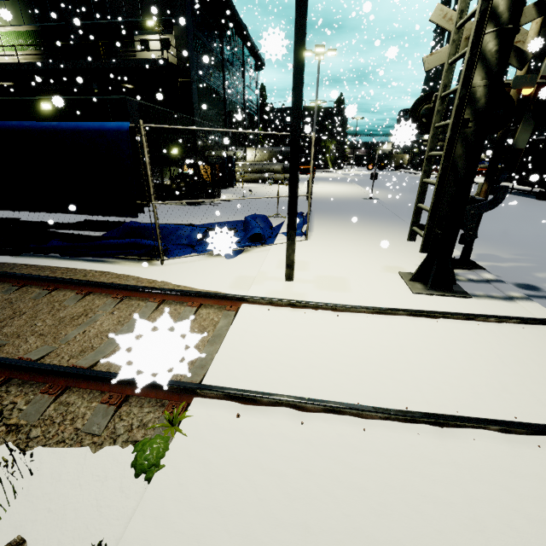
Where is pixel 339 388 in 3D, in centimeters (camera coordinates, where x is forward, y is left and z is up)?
(312, -76, -132)

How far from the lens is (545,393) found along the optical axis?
310 cm

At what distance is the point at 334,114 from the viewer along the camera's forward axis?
57.3m

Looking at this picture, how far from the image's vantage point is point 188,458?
2367mm

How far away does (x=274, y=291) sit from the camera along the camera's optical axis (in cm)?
534

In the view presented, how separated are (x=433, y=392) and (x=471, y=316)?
6.69ft

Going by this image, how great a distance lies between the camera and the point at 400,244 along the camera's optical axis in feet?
27.8

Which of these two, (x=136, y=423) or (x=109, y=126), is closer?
(x=136, y=423)

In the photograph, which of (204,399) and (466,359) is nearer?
(204,399)

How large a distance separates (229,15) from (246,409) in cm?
3065

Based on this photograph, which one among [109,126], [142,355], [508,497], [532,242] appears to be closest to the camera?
[142,355]

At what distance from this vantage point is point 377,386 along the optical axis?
316cm

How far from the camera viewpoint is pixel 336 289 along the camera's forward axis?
5.46m

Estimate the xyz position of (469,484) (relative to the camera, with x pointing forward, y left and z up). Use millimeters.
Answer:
(2209, -1591, -1709)

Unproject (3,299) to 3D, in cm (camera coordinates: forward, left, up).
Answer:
(491, 484, -48)

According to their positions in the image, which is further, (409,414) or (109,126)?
(109,126)

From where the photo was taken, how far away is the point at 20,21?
781 inches

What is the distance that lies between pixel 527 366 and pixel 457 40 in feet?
16.8

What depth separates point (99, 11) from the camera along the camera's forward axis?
18859 mm

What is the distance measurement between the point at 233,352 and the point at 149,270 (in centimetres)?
397

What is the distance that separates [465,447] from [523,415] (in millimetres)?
886

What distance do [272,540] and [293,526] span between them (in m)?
0.16

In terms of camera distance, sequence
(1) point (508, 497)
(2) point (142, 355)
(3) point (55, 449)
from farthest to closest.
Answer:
(3) point (55, 449) → (1) point (508, 497) → (2) point (142, 355)
